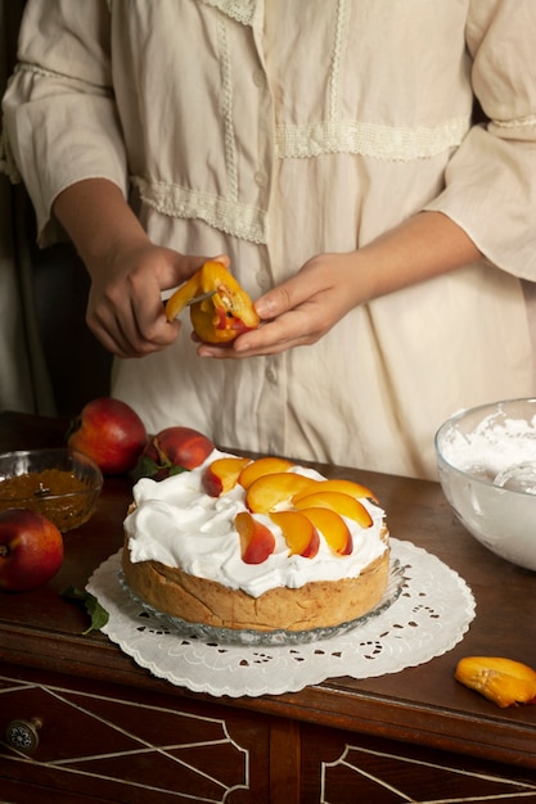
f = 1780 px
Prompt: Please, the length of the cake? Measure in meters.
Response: That's around 0.22 meters.

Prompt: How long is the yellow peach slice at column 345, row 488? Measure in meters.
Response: around 0.06 meters

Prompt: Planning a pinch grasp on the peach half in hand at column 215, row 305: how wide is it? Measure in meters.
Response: The peach half in hand at column 215, row 305: about 0.07 meters.

